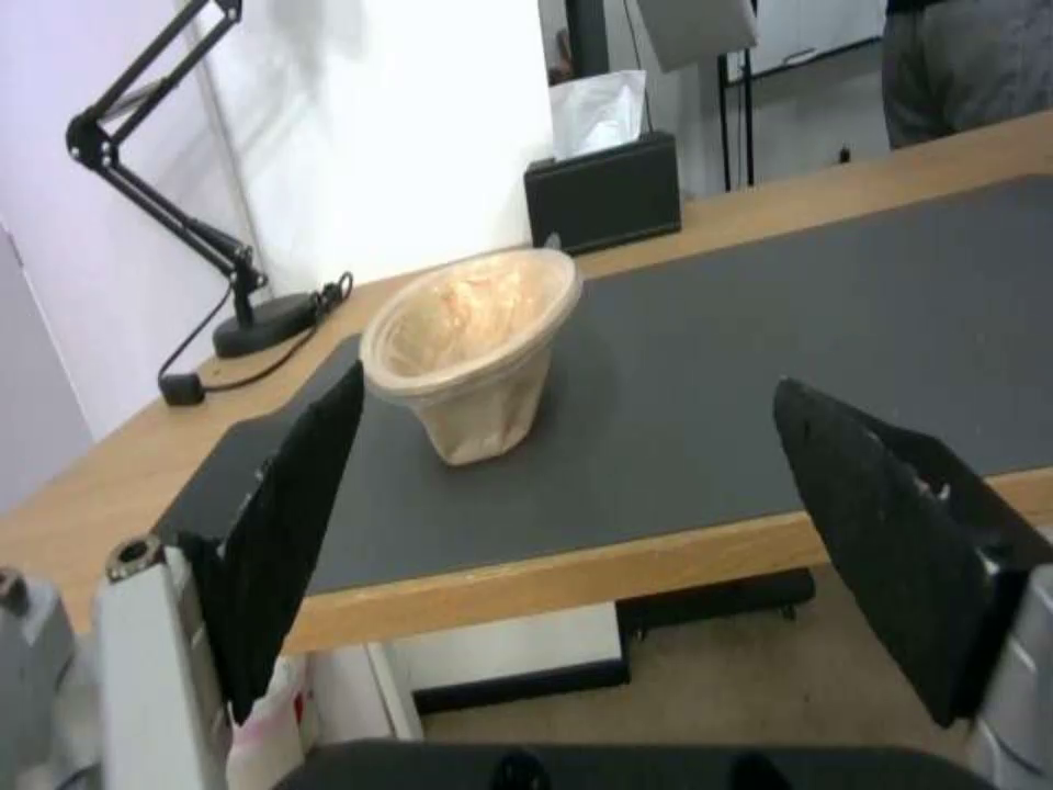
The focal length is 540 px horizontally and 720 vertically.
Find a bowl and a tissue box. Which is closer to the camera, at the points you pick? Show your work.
Bowl: pixel (484, 308), depth ≈ 44.7 cm
Tissue box: pixel (615, 195), depth ≈ 68.3 cm
Compare the depths: 44.7 < 68.3
Answer: bowl
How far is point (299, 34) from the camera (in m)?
0.803
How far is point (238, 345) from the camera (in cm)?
70.1
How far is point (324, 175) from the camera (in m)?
0.857
